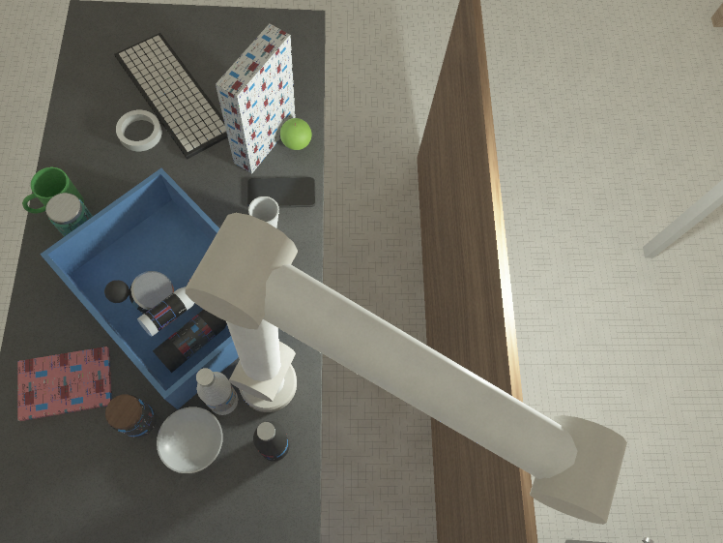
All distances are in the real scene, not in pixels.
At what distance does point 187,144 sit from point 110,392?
59.8 centimetres

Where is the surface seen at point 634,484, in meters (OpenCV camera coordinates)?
(0.884, 0.688, 2.026)

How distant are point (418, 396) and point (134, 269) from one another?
0.907 meters

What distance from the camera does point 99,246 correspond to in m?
1.388

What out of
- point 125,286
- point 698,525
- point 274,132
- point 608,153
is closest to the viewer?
point 125,286

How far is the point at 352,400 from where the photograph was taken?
2.068 metres

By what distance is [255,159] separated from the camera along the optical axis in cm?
148.2

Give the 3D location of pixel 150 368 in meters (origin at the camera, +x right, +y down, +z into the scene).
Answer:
(-0.442, 0.202, 1.322)

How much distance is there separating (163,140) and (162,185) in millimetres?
184

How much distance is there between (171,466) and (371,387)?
3.106 ft

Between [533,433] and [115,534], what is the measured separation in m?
0.884

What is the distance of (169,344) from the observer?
1.284 m

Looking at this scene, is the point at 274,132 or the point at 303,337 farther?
the point at 274,132

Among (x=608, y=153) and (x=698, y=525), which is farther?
(x=608, y=153)

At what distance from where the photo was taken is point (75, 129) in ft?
4.999

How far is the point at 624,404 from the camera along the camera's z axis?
2.121 meters

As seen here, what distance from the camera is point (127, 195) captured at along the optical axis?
133.6 centimetres

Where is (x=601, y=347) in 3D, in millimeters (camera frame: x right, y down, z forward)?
(839, 267, 2190)

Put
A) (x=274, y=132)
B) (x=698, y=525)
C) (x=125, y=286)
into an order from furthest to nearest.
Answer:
1. (x=698, y=525)
2. (x=274, y=132)
3. (x=125, y=286)

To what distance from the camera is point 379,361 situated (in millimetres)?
693

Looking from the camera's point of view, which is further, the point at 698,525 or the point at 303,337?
the point at 698,525

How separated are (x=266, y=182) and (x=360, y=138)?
1017 millimetres

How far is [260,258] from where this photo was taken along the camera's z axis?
67.3 cm
